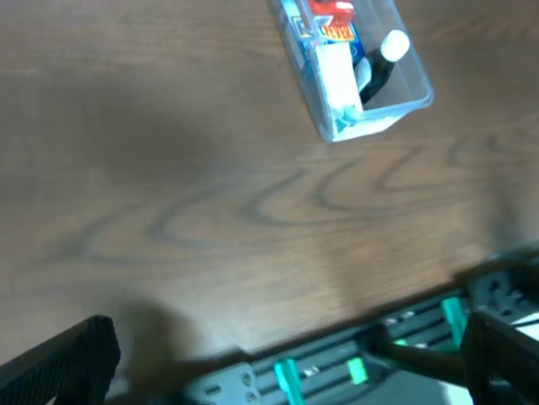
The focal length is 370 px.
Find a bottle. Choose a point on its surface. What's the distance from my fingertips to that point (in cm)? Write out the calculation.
Where the fingertips would meet: at (277, 332), depth: about 9.5 cm
Bottle: at (374, 66), depth: about 47.6 cm
Ahead = object depth - fingertip depth = 47.6 - 9.5 = 38.1 cm
Right of the fingertips: about 12.3 cm
Down from the fingertips: about -21.1 cm
Straight-line distance = sqrt(ahead^2 + right^2 + down^2) = sqrt(38.1^2 + 12.3^2 + (-21.1)^2) = 45.3 cm
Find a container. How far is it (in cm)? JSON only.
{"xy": [384, 110], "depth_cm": 43.7}
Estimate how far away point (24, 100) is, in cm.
42.6
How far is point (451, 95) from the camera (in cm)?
59.9
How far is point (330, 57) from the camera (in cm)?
47.9
